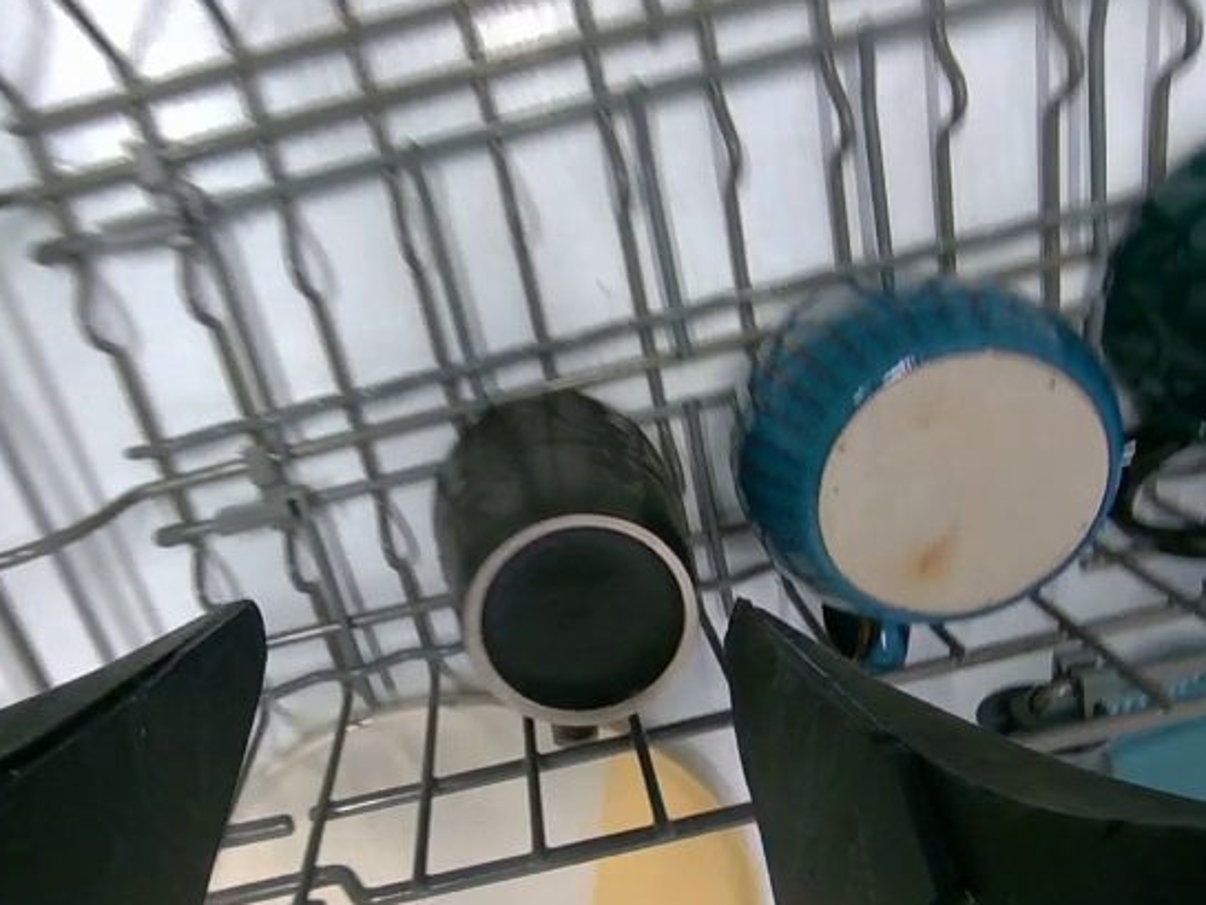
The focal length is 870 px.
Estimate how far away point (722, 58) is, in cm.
22.0
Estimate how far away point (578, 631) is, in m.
0.18
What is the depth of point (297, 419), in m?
0.25
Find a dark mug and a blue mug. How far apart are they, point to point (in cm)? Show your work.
Dark mug: at (560, 518), depth ≈ 17.4 cm
Blue mug: at (930, 441), depth ≈ 18.6 cm
Offset in the image plane ≈ 8.1 cm
Depth offset = 18.6 - 17.4 = 1.2 cm
Total distance = √(offset in the image plane² + depth offset²) = √(8.1² + 1.2²) = 8.2 cm
